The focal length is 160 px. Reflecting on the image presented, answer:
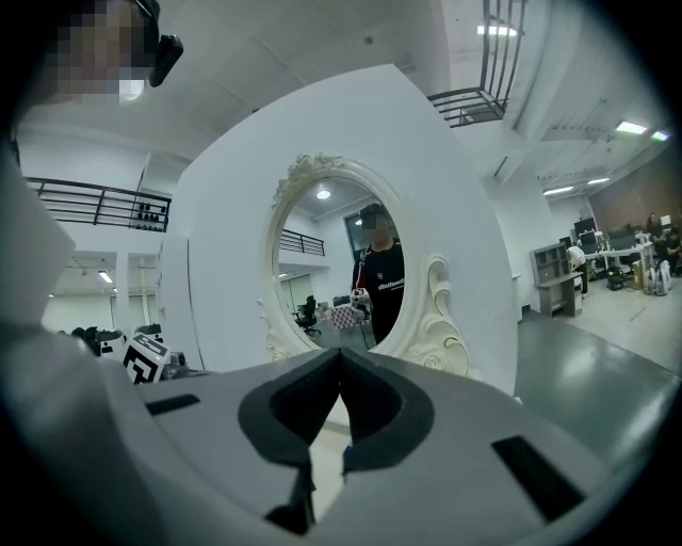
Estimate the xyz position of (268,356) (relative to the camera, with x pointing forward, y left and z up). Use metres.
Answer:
(0.544, 0.282, -0.329)

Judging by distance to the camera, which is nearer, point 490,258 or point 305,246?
point 490,258

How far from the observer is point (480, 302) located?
0.30 metres

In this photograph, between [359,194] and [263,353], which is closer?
[359,194]

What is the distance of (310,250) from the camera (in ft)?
1.73

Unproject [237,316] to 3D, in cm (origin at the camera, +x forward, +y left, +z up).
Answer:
(65.8, 48.6, -21.1)

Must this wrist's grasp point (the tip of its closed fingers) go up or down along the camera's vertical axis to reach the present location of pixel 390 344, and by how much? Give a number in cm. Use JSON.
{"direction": "down", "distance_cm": 12.2}

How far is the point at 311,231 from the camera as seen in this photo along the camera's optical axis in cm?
52.1

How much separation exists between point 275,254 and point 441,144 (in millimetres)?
645

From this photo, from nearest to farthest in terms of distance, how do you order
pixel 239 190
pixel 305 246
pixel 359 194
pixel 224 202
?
1. pixel 359 194
2. pixel 305 246
3. pixel 239 190
4. pixel 224 202

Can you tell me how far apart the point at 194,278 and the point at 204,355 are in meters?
0.68

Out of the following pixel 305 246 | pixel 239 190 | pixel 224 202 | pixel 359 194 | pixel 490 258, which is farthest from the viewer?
pixel 224 202

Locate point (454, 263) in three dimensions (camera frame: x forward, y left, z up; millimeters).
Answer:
(327, -261, 16)

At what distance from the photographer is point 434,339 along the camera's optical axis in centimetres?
31.6

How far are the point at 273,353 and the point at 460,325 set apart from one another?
0.60m

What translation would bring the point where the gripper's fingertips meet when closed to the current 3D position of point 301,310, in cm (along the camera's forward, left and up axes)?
(43.6, 13.4, -8.6)

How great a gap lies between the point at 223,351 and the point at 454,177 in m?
1.29

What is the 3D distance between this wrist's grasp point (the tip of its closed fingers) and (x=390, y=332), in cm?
29.9

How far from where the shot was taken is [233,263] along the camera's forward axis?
0.67 m

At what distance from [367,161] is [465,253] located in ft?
1.17

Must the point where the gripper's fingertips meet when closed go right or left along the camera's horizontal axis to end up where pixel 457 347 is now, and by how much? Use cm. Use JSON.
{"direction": "right", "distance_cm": 26.1}

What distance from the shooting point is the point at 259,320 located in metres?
0.58

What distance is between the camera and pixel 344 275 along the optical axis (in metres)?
0.47

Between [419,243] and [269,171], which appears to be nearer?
[419,243]

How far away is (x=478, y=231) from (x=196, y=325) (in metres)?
1.85

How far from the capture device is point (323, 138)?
0.47m

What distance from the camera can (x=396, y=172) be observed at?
0.38 meters
